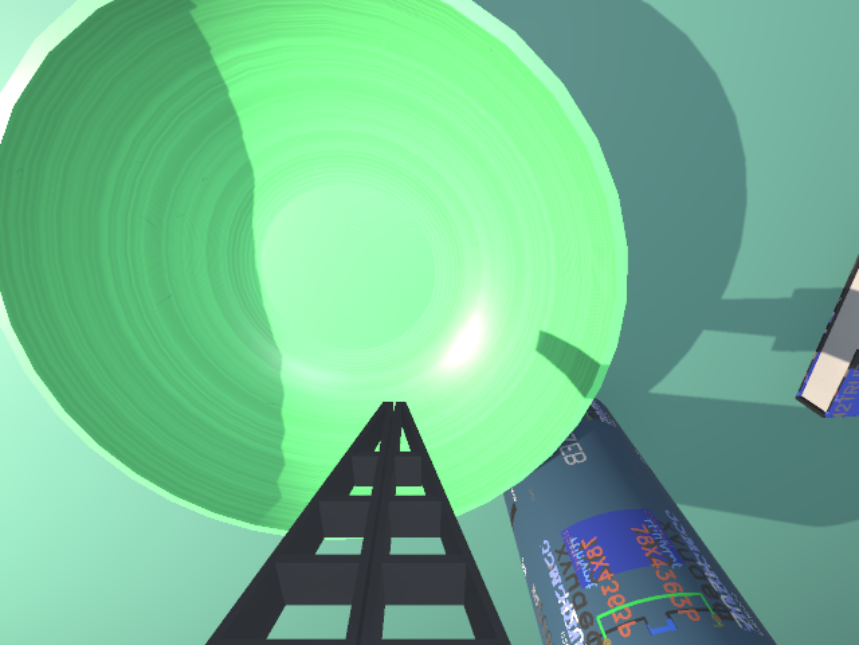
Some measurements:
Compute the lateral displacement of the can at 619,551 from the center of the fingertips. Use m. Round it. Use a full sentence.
To line the gripper up with the can at 619,551, it needs to move 0.07 meters right.
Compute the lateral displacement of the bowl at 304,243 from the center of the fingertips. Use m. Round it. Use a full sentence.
To line the gripper up with the bowl at 304,243, it needs to move 0.04 meters left.
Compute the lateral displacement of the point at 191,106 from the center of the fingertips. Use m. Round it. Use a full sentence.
To line the gripper up with the point at 191,106, it needs to move 0.06 meters left.
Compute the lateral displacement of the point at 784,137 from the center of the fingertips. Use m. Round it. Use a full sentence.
To line the gripper up with the point at 784,137, it needs to move 0.15 meters right.
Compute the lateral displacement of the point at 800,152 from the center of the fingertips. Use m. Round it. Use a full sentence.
To line the gripper up with the point at 800,152, it needs to move 0.16 meters right.
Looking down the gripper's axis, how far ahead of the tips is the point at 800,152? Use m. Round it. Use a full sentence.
In the pointing direction, the distance still to close between the jaws and the point at 800,152 is 0.09 meters.
